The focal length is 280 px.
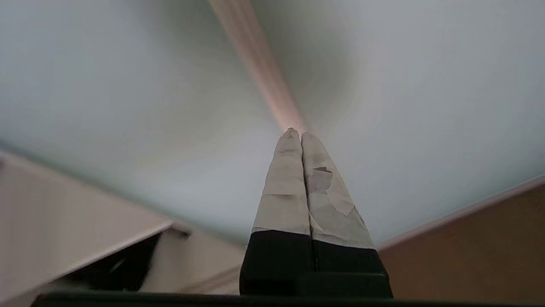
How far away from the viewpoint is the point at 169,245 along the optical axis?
981 mm

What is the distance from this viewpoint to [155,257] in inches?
38.31

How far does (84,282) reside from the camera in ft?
2.824

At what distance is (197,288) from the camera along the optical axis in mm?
876

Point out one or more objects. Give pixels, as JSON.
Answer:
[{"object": "teal glass", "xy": [128, 107]}, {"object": "pale frame bar", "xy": [263, 68]}]

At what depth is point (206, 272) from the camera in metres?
0.907

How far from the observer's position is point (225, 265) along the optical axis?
2.957 feet

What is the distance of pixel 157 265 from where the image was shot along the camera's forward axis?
956 mm
